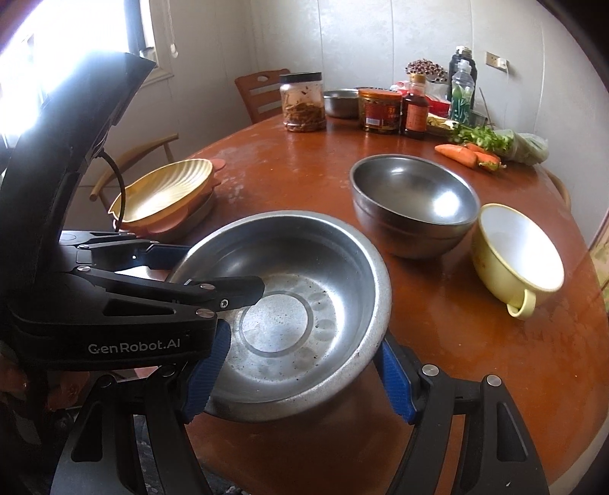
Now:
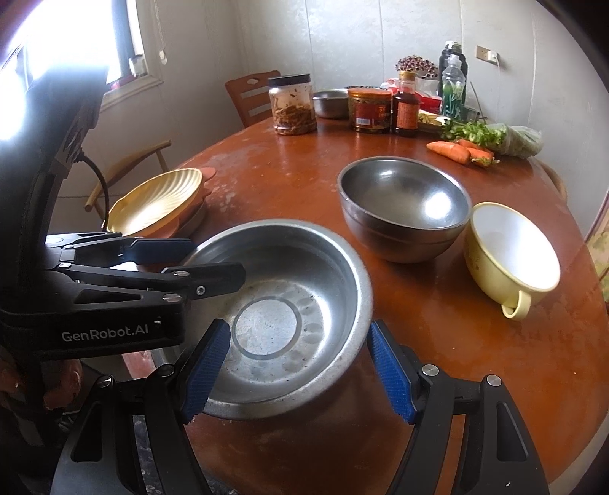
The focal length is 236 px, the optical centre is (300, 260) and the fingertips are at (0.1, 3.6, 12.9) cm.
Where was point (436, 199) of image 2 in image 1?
[445, 197]
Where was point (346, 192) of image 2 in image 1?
[359, 186]
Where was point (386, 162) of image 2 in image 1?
[397, 159]
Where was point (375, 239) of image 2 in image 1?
[385, 233]
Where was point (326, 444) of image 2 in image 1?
[332, 445]
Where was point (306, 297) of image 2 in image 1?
[318, 292]
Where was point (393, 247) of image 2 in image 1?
[402, 242]
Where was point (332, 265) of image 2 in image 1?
[346, 258]
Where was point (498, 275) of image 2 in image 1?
[504, 274]
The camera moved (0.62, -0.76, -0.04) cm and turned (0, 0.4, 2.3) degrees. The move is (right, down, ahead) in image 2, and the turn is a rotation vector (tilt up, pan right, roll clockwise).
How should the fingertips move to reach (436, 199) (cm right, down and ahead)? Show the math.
Same point in image 1: (445, 197)
Lens distortion: too large to triangulate
Estimated depth ~ 18.9 cm
Right of the camera ~ 12.8 cm
Down from the camera ~ -5.7 cm
Offset = (right, down, depth) - fingertips = (12.8, -5.7, 18.9) - (0.1, 3.6, 12.9) = (12.7, -9.3, 6.0) cm
Between the fingers? no
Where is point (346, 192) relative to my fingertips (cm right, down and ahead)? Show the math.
Same point in image 1: (359, 186)
Lens distortion: small
Without the rotation = (359, 186) rotated by (0, -0.4, -2.3) degrees = (354, 184)
Shift in x = 354 - 346 = 8 px, too small to triangulate
Estimated depth ~ 19.1 cm
Right of the camera ~ 4.0 cm
Down from the camera ~ -5.8 cm
Offset = (right, down, depth) - fingertips = (4.0, -5.8, 19.1) - (0.1, 3.6, 12.9) = (3.9, -9.4, 6.2) cm
Between the fingers? no
